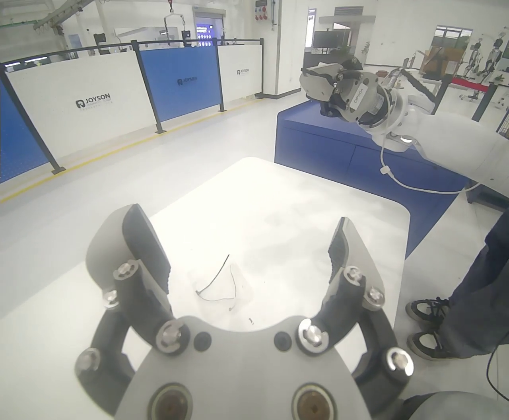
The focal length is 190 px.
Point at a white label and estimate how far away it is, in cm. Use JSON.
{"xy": [363, 88], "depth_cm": 27.7}
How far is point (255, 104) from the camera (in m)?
4.187
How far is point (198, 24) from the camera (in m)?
3.711
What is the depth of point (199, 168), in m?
2.101
